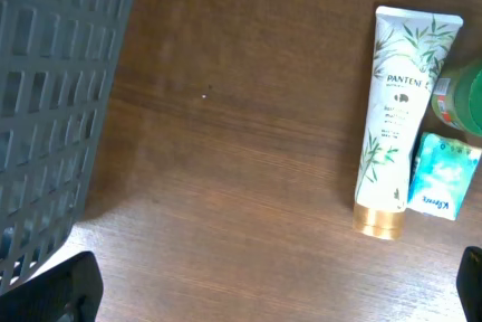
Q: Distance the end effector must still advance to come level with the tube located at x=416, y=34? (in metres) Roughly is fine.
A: The tube located at x=416, y=34: 0.26 m.
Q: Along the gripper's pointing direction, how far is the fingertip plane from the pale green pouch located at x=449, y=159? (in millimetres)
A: Around 224 mm to go.
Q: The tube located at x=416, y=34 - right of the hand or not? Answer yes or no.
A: Yes.
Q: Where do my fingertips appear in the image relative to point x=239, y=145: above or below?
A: The fingertips appear below point x=239, y=145 in the image.
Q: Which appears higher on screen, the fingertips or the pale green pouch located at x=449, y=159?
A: In the shot, the pale green pouch located at x=449, y=159 appears higher than the fingertips.
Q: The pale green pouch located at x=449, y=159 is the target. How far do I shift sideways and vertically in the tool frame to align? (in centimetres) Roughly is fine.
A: Move the gripper 15 cm to the right and 9 cm down.
